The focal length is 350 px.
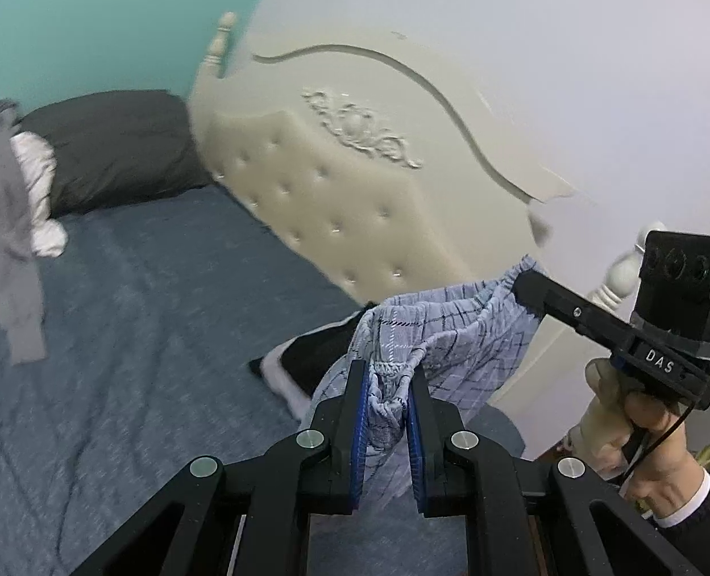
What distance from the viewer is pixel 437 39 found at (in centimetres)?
63.3

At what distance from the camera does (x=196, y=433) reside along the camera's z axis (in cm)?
48.9

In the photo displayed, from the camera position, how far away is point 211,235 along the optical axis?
87.2 cm

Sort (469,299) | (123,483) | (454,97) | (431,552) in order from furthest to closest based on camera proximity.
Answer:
(454,97) → (431,552) → (123,483) → (469,299)

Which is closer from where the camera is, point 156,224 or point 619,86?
point 619,86

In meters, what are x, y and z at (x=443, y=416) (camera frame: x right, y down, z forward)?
(0.023, 0.034, 0.086)

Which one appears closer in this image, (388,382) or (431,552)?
(388,382)

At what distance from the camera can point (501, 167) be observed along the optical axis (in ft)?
2.008

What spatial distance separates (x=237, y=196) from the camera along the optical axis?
101.9cm

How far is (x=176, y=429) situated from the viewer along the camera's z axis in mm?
478

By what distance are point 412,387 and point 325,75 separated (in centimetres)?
86.7

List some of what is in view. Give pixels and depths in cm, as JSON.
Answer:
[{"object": "cream tufted headboard", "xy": [327, 197], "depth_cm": 84.4}, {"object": "bed", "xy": [115, 344], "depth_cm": 53.1}]

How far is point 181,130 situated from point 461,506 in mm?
1058

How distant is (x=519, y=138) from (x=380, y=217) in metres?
0.351

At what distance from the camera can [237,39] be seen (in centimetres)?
98.9

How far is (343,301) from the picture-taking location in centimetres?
86.0

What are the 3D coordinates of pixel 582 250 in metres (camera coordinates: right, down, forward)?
(0.480, -0.078, 0.632)

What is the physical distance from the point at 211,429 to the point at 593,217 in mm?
824
